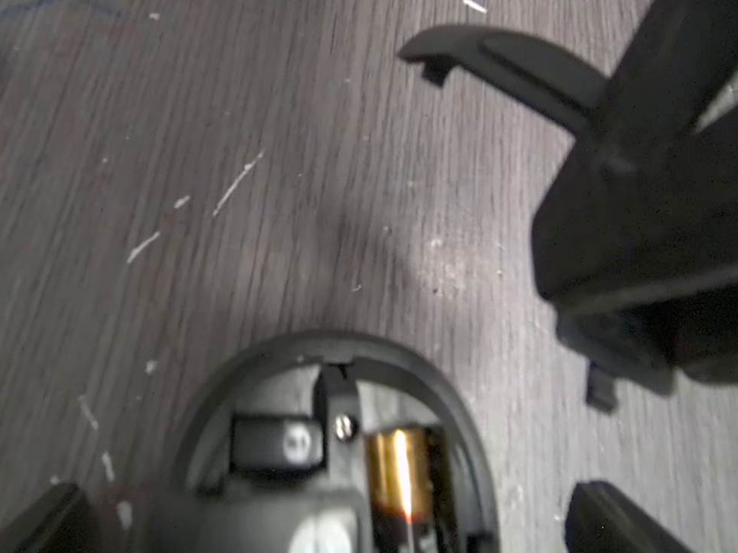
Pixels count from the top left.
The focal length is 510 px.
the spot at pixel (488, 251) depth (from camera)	13.8 centimetres
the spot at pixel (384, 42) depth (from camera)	14.6 centimetres
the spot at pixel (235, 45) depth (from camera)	13.2 centimetres
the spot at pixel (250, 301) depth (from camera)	11.6 centimetres
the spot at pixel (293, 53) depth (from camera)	13.6 centimetres
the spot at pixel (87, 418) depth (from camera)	10.1 centimetres
